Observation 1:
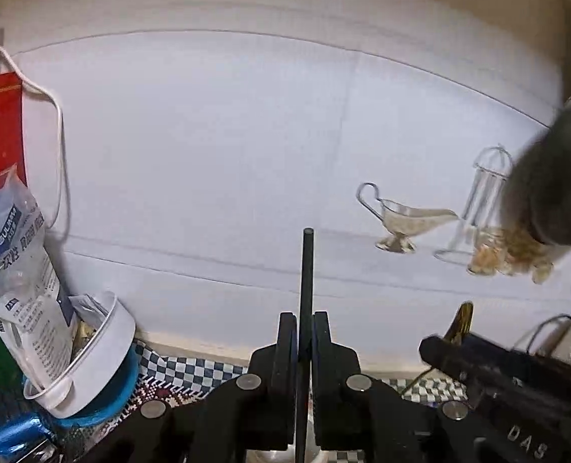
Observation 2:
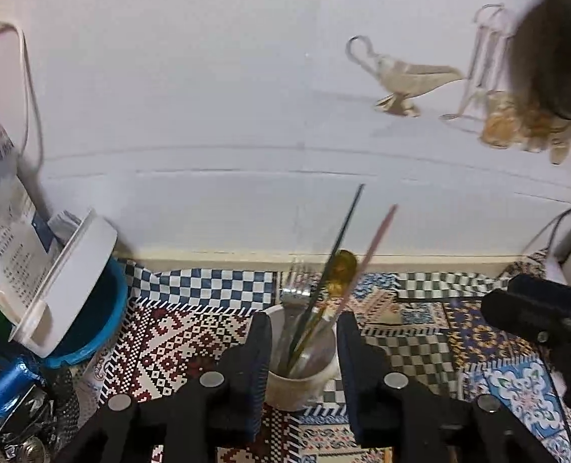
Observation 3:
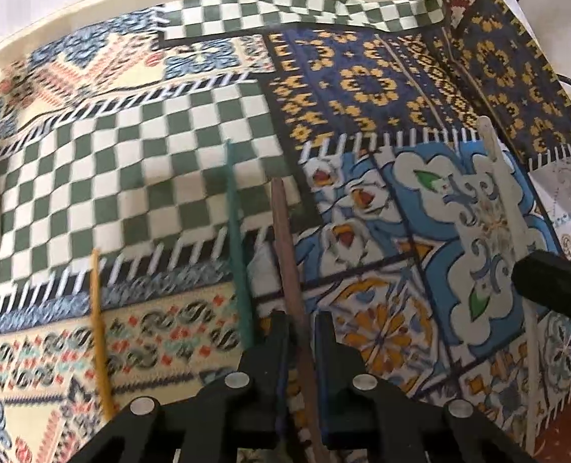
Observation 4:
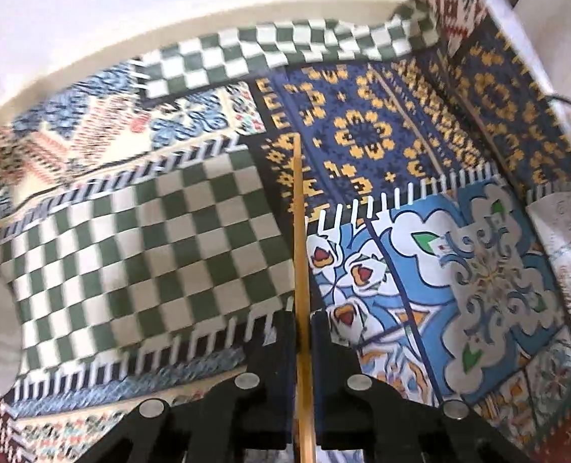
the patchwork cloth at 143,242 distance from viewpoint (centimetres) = 15.6
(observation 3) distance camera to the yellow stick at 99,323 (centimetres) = 11.6
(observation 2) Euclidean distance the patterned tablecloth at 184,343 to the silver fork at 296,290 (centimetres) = 17.0
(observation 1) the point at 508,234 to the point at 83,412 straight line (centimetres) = 60.8
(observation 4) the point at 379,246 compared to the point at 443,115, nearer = point at 379,246
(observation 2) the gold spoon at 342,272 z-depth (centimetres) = 27.8
